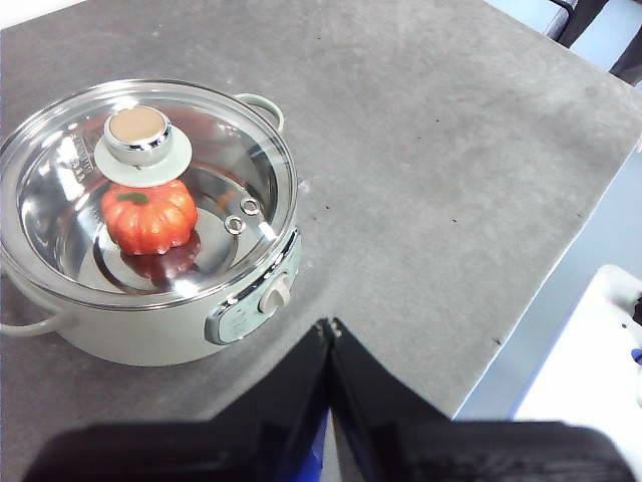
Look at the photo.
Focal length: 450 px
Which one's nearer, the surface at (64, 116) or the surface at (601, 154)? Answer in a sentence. The surface at (64, 116) is nearer the lens.
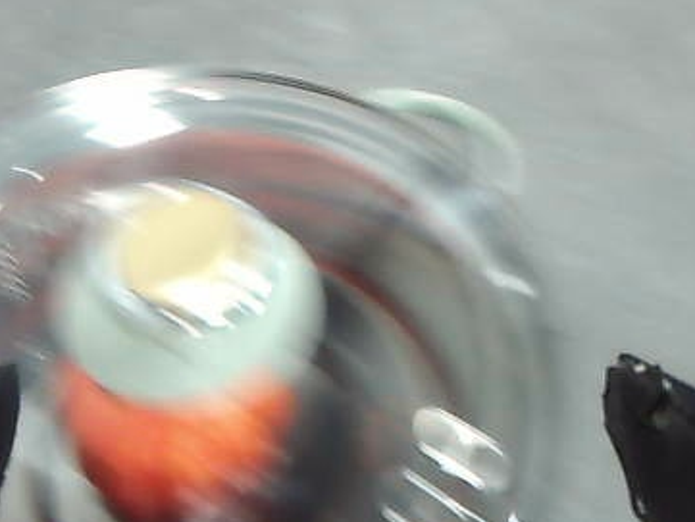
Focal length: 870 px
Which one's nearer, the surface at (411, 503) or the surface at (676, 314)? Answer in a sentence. The surface at (411, 503) is nearer the lens.
